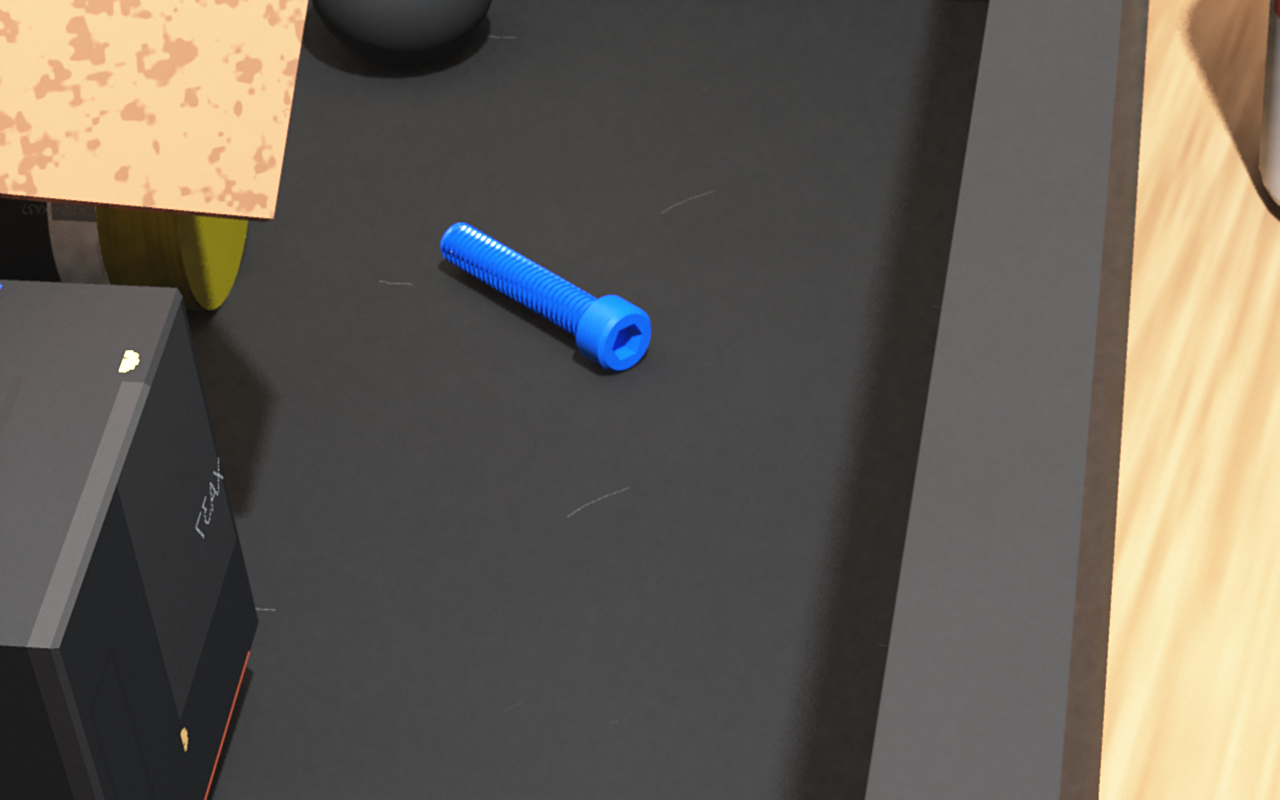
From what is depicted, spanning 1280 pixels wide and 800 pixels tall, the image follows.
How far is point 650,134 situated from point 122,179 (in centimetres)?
21.2

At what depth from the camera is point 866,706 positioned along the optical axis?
0.504 m

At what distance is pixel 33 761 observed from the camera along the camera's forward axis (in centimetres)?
42.7

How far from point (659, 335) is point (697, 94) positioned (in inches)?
3.74

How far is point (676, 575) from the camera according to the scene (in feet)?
1.755

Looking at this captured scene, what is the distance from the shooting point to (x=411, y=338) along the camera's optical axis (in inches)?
23.66

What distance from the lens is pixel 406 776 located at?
19.45 inches

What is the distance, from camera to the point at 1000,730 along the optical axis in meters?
0.230

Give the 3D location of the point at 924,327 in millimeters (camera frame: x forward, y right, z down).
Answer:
(597, 51, -13)

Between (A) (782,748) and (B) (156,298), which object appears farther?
(A) (782,748)

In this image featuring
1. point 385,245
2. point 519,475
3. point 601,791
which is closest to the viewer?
point 601,791

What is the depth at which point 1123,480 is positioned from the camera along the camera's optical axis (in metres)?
0.558

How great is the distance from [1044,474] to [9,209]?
36.2 cm

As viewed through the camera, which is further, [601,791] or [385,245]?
[385,245]

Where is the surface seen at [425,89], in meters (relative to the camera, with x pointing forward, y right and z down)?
(0.685, -0.045, -0.064)

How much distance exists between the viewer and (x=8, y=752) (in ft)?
1.400

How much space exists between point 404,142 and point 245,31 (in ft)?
0.647

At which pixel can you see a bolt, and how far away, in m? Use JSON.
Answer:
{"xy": [554, 298], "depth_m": 0.594}
